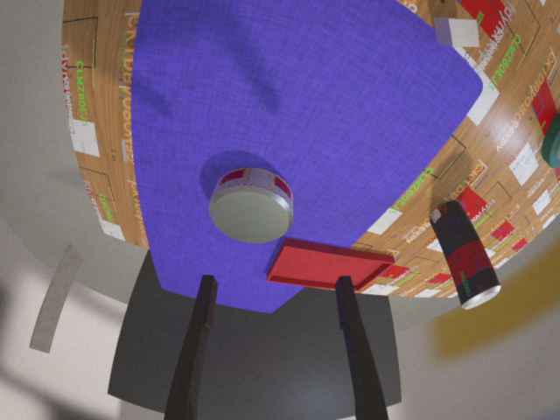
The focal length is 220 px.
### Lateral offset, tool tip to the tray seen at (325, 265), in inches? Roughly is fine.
3 inches to the right.

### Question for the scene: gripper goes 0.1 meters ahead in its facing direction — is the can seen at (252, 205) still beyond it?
No.

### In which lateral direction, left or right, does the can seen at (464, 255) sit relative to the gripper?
Right.

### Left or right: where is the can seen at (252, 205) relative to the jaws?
Left.

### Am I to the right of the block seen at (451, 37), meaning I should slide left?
No.

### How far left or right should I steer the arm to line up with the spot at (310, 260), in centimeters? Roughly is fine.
5 centimeters to the right.

